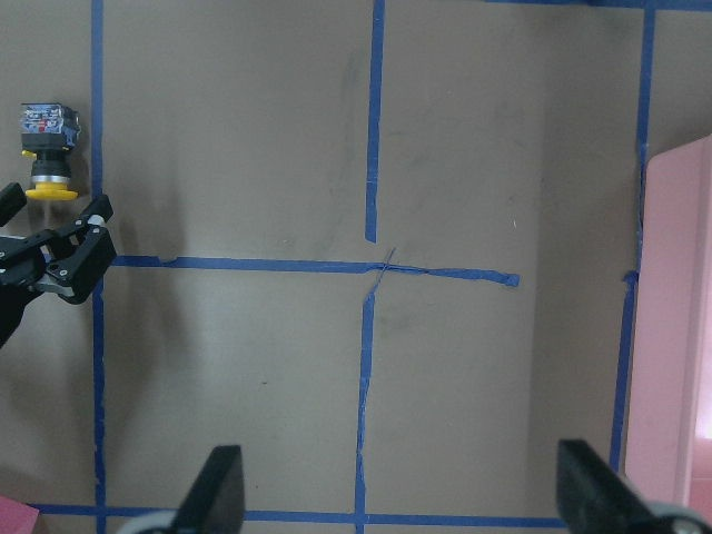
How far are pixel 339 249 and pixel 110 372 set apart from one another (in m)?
0.235

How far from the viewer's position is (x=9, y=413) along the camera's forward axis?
469mm

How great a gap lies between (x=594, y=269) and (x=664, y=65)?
18.5 cm

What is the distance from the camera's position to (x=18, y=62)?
44.0cm

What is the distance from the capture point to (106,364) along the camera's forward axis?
18.33 inches

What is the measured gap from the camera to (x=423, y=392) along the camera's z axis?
0.470m

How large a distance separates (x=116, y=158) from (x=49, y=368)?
199 millimetres

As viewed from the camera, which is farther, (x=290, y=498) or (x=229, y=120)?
(x=290, y=498)

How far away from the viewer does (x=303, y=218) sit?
0.455 metres

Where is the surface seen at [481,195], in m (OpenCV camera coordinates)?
(0.109, -0.065, 0.454)

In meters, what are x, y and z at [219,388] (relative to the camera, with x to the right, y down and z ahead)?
(-0.125, 0.109, 0.469)

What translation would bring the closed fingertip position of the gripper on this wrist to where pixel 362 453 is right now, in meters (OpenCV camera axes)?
(-0.008, 0.112, 0.315)

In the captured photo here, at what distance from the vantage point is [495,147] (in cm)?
45.0

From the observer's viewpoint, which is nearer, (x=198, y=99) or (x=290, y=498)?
(x=198, y=99)

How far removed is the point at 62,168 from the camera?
0.425 metres

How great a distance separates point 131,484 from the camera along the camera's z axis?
0.476 metres

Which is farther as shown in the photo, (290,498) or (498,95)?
(290,498)

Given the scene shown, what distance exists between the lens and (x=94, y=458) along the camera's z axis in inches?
18.65

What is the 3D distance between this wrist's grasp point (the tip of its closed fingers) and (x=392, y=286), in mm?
304

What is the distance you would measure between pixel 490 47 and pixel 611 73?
0.353 ft

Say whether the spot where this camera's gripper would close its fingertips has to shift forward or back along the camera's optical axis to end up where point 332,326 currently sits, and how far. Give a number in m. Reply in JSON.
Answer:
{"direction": "forward", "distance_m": 0.304}

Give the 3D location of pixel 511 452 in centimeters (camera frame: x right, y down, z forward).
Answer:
(14.2, 16.9, 47.6)

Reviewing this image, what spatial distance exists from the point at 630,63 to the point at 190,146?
38.6cm

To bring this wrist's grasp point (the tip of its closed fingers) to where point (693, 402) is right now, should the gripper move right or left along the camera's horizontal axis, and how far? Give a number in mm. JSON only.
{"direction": "right", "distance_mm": 231}

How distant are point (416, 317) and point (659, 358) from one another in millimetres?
200
